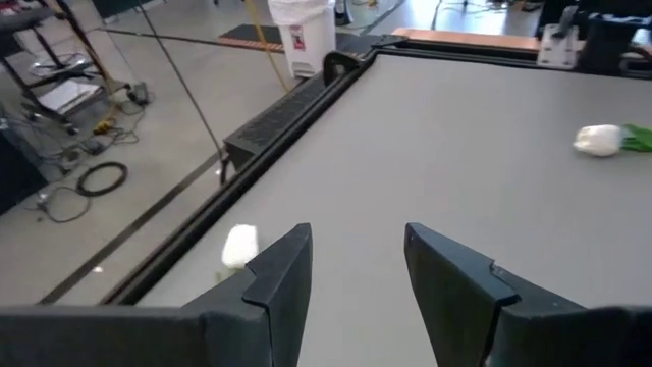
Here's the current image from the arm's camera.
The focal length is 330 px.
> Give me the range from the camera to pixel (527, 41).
approx. 0.610 m
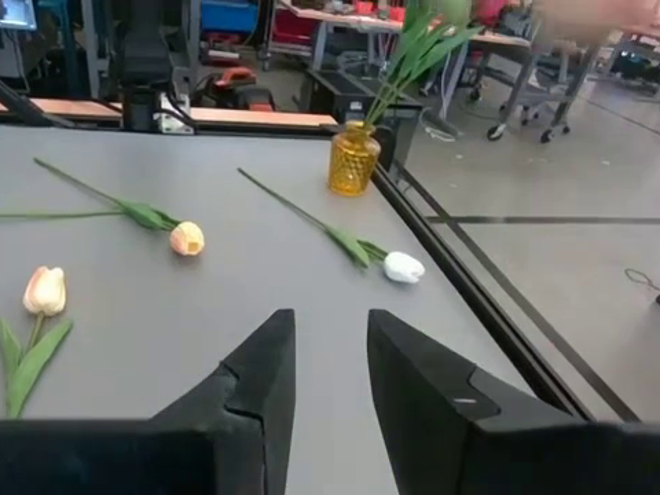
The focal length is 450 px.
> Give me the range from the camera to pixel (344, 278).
approx. 0.505 m
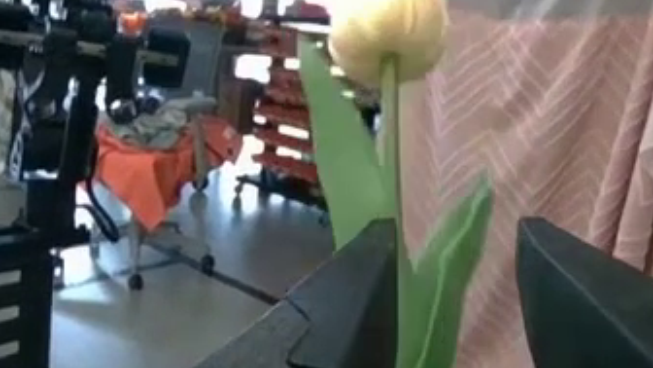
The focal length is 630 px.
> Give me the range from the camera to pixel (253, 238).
approx. 3.420 m
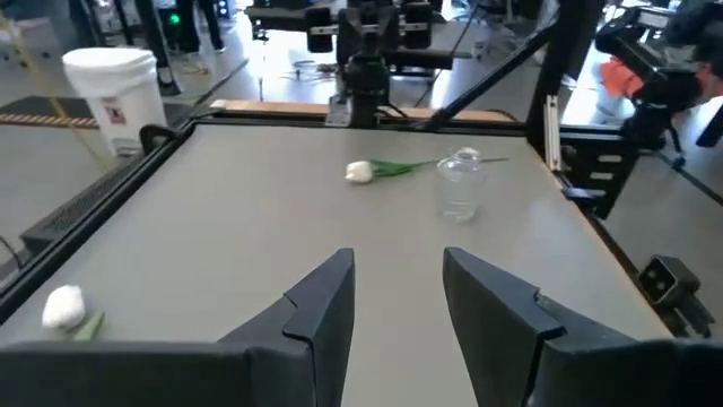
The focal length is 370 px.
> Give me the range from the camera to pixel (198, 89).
approx. 3.266 m
